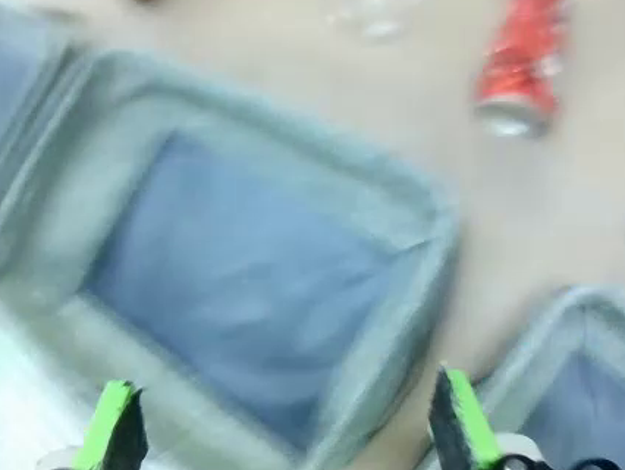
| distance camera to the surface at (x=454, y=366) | 34.8cm |
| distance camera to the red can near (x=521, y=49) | 33.0cm |
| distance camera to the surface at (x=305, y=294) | 38.0cm |
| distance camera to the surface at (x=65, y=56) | 38.6cm |
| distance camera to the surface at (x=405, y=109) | 38.4cm |
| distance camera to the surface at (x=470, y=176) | 36.5cm |
